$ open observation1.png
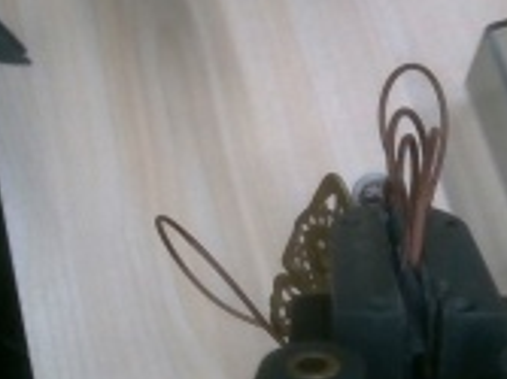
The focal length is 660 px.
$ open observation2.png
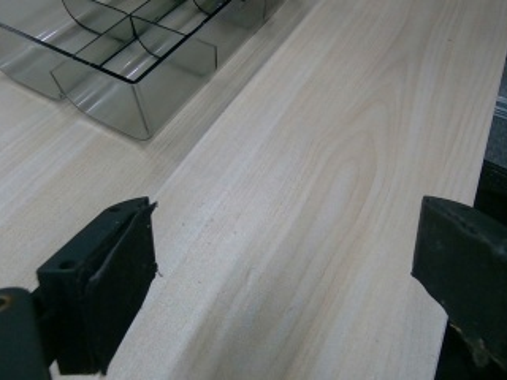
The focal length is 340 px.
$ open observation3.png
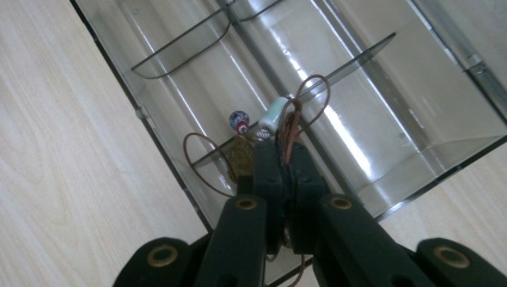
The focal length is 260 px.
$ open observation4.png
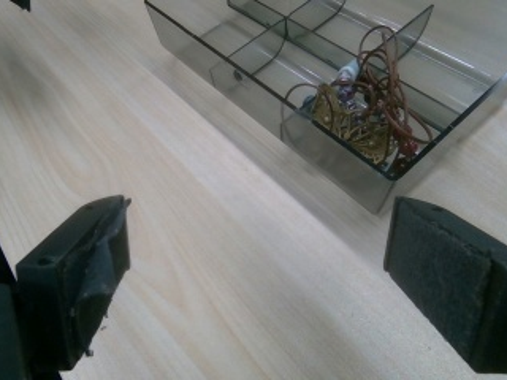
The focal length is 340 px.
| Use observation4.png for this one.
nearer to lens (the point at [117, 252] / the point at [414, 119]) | The point at [117, 252]. |
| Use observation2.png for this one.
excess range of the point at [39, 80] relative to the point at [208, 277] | 44 millimetres. |
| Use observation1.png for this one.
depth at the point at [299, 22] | 237 millimetres. |
